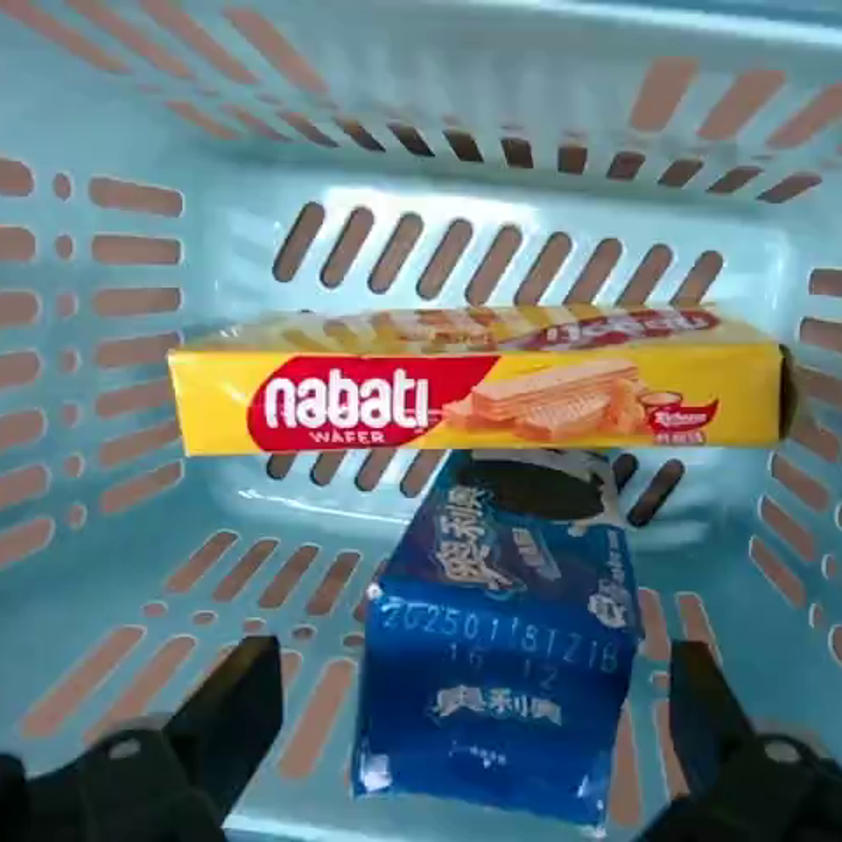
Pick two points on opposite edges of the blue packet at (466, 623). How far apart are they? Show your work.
Physical size ≈ 5.9 cm
Endpoints: (367, 609), (636, 647)
Apparent size = √((636 - 367)² + (647 - 609)²) = 272 px
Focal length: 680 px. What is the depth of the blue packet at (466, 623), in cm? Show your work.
Depth = focal length · physical size / apparent size = 680 · 5.9 / 272 = 14.8 cm
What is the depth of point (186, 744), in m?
0.106
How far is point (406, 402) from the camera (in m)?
0.215
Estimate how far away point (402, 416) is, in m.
0.216
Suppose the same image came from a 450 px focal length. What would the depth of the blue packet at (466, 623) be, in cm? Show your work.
Depth = focal length · physical size / apparent size = 450 · 5.9 / 272 = 9.8 cm
